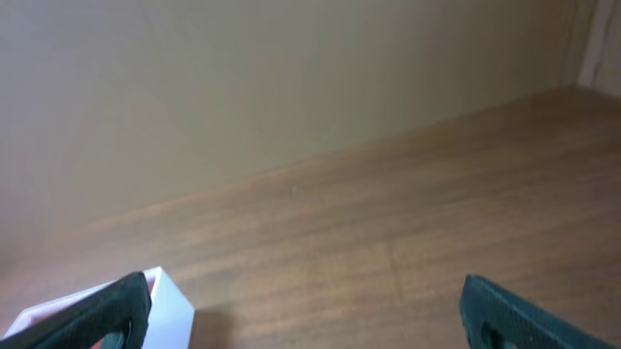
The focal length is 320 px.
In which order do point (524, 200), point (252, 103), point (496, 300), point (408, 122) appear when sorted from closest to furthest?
point (496, 300) < point (524, 200) < point (252, 103) < point (408, 122)

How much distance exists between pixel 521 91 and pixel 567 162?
0.234m

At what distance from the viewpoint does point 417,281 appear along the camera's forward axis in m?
0.384

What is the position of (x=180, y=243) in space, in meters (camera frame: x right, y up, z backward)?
(-0.234, -0.130, -0.579)

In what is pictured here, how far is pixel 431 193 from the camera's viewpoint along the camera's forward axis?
0.506 meters

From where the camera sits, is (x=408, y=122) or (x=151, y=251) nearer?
(x=151, y=251)

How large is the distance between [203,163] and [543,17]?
721 millimetres

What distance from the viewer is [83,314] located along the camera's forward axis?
2.68 inches

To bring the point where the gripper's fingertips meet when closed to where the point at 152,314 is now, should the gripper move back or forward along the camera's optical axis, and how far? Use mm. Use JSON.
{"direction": "forward", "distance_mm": 251}

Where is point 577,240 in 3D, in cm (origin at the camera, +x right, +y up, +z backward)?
(32.0, -8.0, -36.9)

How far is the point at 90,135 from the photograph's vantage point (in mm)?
631

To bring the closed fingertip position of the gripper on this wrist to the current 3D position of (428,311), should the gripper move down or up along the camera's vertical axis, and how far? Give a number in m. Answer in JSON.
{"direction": "down", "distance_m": 0.120}

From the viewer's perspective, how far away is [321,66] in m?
0.591

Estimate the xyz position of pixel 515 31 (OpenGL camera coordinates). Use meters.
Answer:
(0.388, 0.265, -0.581)

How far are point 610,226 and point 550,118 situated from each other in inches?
11.05

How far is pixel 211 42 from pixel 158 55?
3.87 inches

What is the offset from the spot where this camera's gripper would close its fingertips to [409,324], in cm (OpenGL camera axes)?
(11.3, -13.1, -24.9)

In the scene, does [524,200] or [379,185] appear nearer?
[524,200]

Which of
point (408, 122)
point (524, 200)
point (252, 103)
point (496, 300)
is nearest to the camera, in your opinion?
point (496, 300)

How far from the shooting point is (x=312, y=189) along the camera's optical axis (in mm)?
605

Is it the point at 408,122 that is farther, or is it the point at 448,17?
the point at 408,122

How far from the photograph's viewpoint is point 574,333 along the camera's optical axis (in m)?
0.061

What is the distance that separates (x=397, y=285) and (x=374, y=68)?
15.77 inches

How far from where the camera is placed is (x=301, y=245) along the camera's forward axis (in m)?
0.489

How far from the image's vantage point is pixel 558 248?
1.206 ft

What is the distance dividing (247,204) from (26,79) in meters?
0.458

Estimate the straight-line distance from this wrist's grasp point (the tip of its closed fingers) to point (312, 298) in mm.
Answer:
335
